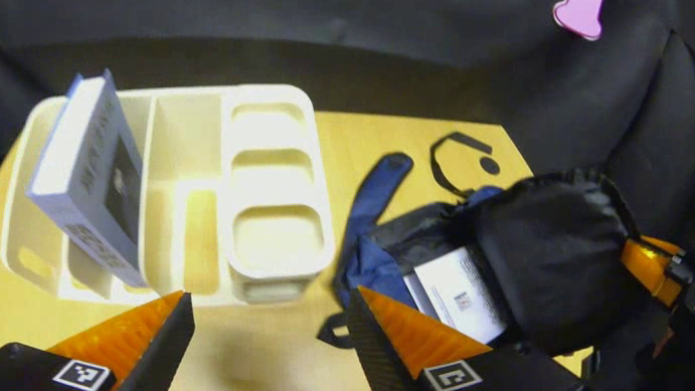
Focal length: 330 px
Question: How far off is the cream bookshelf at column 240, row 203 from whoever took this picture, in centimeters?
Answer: 28.1 centimeters

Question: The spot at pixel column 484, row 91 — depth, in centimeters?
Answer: 60.3 centimeters

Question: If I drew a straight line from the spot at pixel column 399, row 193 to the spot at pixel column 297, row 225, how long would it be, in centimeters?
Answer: 25.7 centimeters

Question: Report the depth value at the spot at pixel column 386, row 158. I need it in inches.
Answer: 22.0 inches

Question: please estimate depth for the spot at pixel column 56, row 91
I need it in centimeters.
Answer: 39.6 centimeters

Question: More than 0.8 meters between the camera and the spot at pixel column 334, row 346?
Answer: nope

